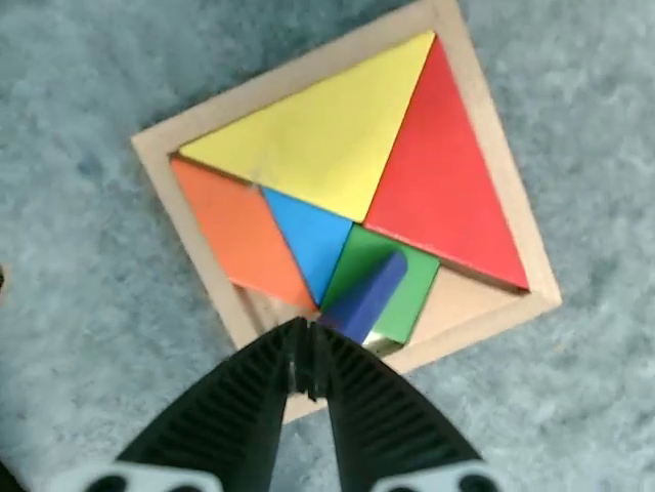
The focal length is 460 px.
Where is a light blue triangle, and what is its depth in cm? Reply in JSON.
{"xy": [312, 236], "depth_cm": 16.6}
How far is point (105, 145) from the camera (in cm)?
16.7
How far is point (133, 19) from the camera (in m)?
0.160
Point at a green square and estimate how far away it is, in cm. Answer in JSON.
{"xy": [409, 292], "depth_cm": 17.1}
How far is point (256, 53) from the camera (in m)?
0.164
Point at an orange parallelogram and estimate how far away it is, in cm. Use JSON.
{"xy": [241, 236], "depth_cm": 16.6}
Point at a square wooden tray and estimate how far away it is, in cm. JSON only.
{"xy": [155, 165], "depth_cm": 16.1}
